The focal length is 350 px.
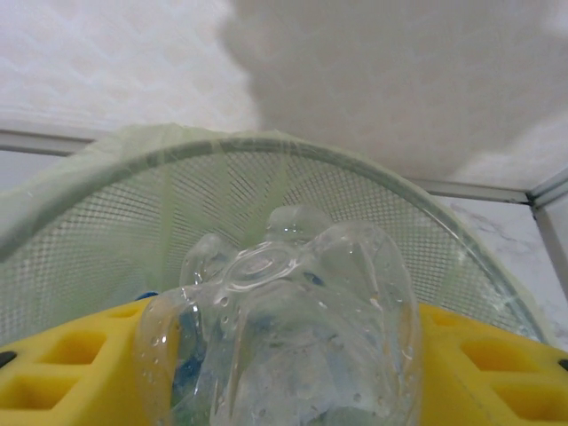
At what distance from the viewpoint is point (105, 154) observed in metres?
0.15

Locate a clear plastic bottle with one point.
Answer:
(284, 293)

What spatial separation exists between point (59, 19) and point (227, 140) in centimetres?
27.6

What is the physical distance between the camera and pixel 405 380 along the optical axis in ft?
0.23

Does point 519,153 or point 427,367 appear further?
point 519,153

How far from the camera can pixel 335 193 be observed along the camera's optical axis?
201 millimetres

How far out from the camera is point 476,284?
18.1 cm

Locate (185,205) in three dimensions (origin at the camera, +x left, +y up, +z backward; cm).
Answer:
(5.2, 0.3, -18.8)

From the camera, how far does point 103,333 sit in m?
0.07

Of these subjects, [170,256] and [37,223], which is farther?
[170,256]

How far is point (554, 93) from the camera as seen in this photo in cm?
43.5

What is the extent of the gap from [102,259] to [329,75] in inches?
12.49

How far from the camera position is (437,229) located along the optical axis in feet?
0.61

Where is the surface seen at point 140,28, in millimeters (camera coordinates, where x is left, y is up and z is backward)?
(138, 177, -333)

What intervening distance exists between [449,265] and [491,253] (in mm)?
21

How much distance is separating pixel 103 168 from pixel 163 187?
3.0 cm

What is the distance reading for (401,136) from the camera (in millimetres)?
499

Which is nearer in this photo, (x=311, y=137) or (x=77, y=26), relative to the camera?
(x=77, y=26)
